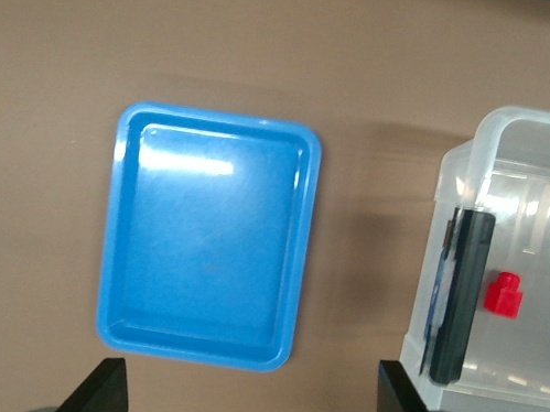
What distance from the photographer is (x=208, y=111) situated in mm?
551

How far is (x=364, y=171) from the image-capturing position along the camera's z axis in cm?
57.7

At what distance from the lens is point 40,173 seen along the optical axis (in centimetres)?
58.6

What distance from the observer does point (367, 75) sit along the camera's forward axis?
571 millimetres

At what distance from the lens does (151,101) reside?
0.552 meters

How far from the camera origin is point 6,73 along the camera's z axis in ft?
1.902

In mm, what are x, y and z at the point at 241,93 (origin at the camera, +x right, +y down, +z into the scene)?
(-44, -150, 575)

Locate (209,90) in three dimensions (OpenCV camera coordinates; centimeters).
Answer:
(-8.6, -15.3, 57.6)

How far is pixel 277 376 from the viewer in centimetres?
59.5

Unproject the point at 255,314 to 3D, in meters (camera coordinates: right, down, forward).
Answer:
(-0.028, 0.151, 0.590)

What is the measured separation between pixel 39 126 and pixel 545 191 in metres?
0.691

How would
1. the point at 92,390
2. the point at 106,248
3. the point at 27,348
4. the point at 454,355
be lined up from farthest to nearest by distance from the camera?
the point at 27,348
the point at 106,248
the point at 454,355
the point at 92,390

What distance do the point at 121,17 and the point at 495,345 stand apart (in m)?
0.678

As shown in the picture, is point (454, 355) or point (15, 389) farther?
point (15, 389)

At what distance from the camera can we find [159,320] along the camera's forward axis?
593 mm

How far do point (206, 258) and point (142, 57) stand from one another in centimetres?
28.1

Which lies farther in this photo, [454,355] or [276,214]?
[276,214]

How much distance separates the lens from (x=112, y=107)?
58.0 centimetres

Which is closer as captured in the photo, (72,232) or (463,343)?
(463,343)

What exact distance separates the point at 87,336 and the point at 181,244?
0.626 ft

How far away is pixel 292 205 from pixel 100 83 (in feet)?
1.000

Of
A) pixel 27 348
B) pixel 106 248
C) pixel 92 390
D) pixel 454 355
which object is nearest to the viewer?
pixel 92 390

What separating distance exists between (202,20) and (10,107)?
285 mm
